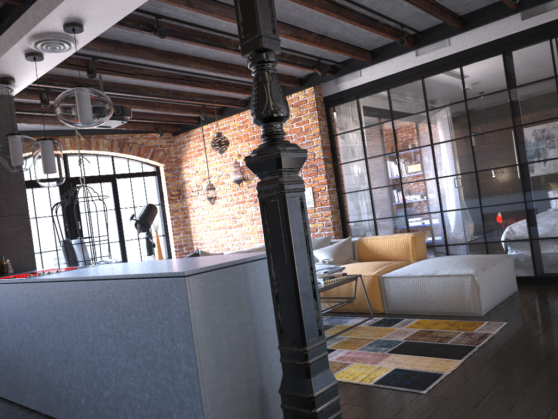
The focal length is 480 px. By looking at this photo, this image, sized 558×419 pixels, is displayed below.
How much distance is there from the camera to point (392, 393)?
2546 millimetres

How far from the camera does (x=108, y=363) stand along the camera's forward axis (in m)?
2.37

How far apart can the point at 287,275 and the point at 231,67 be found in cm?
380

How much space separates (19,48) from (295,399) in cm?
301

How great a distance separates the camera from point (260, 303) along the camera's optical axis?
2214 mm

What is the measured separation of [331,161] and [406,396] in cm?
405

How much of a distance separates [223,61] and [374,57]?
66.7 inches

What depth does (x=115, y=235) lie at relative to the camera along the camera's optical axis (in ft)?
142

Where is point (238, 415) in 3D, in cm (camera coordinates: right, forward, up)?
(-17, 204, -86)

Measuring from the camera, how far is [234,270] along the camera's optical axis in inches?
83.4

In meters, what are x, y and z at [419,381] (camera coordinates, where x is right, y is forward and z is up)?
(0.77, 2.64, -0.92)

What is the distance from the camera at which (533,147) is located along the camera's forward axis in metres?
4.69

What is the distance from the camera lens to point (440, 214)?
5358 mm

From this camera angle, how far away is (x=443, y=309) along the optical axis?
4044 mm

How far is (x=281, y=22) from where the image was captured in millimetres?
4307

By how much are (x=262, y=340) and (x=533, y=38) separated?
4124 mm

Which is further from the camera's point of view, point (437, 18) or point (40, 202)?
point (40, 202)

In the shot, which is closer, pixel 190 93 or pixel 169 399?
pixel 169 399

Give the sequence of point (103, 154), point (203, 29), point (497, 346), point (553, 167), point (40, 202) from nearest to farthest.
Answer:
1. point (497, 346)
2. point (203, 29)
3. point (553, 167)
4. point (103, 154)
5. point (40, 202)

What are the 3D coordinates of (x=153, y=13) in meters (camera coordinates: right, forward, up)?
(-0.98, 3.80, 1.56)

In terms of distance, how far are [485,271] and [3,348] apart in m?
3.70

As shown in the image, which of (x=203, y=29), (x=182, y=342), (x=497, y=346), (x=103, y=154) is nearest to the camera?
(x=182, y=342)

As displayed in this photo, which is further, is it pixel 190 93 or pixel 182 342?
pixel 190 93
